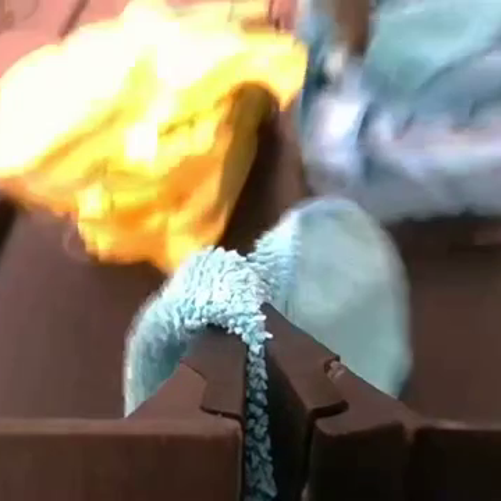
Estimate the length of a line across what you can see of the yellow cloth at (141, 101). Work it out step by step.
Physical size ≈ 16.8 cm
Edge pixels: (60, 43), (246, 177)
Apparent size = sqrt((246 - 60)^2 + (177 - 43)^2) = 229 px
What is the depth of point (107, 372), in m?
0.30
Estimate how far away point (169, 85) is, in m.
0.30
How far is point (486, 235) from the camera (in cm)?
29.4
